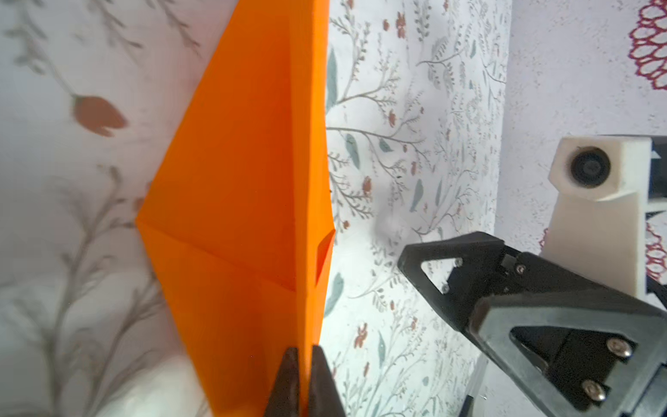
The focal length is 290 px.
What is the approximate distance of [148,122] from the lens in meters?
0.079

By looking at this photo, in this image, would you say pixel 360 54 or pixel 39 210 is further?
pixel 360 54

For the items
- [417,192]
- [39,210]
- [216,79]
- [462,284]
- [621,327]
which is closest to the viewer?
[39,210]

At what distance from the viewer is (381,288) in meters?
0.217

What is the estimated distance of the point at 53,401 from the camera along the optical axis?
0.068m

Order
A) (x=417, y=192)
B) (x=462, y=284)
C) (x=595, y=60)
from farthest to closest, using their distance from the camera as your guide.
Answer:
(x=595, y=60) > (x=417, y=192) > (x=462, y=284)

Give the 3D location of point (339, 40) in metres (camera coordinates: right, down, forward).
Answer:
(0.002, -0.082, 0.148)

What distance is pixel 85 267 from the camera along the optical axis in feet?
0.230

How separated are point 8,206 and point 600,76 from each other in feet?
2.577

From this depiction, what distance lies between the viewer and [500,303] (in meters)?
0.131

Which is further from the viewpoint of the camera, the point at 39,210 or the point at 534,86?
the point at 534,86

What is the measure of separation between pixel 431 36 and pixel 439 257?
0.585 feet

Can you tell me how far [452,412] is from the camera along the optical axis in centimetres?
47.4

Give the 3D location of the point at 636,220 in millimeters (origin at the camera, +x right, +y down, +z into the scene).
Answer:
(149, 5, 160)

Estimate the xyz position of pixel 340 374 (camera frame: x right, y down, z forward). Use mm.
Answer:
(3, 95, 182)

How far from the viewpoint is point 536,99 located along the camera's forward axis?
0.622 m

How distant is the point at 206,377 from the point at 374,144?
14.7 centimetres

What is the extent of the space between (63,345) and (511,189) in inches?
30.06

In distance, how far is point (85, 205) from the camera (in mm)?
69

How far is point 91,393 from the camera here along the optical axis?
75 mm

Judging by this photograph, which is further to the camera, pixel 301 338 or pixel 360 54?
pixel 360 54

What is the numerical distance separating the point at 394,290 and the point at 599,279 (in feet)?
0.392

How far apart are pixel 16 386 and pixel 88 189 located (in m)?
0.046
